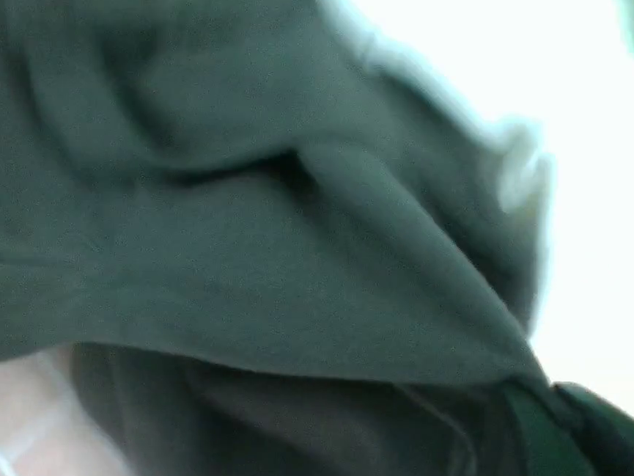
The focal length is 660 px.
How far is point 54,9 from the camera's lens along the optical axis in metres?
0.35

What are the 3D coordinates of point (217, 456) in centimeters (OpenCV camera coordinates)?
(-4.6, 10.0, 30.0)

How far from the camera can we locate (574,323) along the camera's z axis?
35.0cm

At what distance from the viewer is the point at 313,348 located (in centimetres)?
29.7

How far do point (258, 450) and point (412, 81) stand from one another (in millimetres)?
203

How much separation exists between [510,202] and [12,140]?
0.26m

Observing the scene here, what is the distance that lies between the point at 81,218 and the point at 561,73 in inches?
10.27

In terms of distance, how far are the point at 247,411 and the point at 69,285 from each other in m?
0.10

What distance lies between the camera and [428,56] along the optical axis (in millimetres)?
356

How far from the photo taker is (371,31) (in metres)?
0.36

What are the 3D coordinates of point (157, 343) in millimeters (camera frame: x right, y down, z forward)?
(-73, 49, 302)

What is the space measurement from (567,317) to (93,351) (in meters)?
0.24

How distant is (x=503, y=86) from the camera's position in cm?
35.7

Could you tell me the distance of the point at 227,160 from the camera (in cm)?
33.4

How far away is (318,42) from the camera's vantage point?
35.1 cm

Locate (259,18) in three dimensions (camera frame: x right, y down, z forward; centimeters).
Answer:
(-3.0, -11.5, 35.3)

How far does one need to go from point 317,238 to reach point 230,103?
0.281ft

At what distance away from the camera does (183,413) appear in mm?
303
